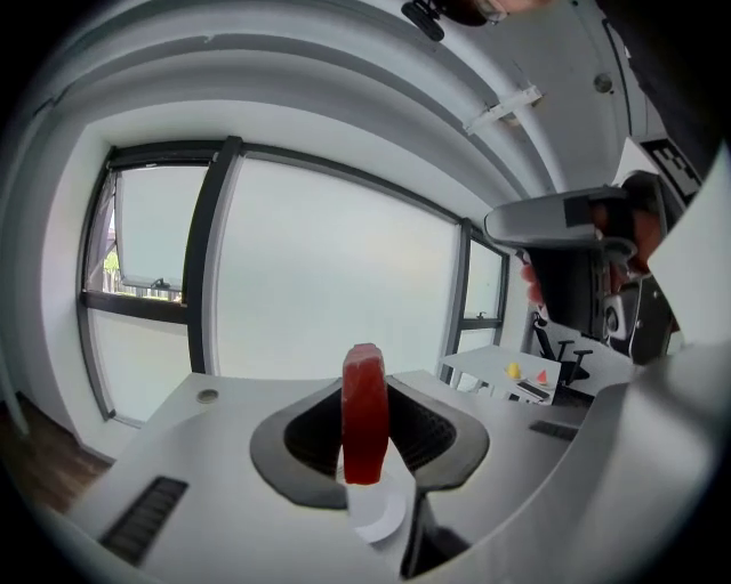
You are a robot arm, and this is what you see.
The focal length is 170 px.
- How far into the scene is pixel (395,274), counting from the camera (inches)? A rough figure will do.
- 43 inches.
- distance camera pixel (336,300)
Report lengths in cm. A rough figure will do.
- 94 centimetres.
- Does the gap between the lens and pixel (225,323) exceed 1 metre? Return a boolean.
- False
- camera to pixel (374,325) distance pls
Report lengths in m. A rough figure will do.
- 1.06 metres.
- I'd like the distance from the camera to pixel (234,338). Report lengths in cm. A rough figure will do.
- 73 centimetres.
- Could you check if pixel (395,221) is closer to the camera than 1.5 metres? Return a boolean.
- True
